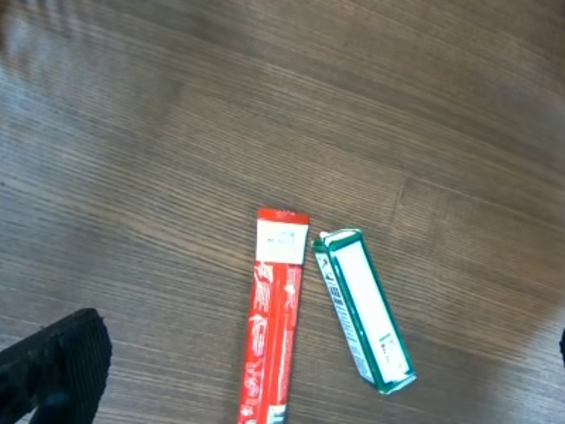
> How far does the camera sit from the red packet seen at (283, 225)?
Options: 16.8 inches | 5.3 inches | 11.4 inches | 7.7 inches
11.4 inches
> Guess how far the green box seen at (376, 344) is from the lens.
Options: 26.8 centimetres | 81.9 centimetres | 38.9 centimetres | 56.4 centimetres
26.8 centimetres
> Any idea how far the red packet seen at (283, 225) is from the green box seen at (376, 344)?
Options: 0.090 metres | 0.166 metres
0.090 metres
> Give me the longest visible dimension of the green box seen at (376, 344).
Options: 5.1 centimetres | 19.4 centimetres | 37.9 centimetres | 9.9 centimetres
9.9 centimetres
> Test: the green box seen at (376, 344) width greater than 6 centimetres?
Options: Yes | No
No
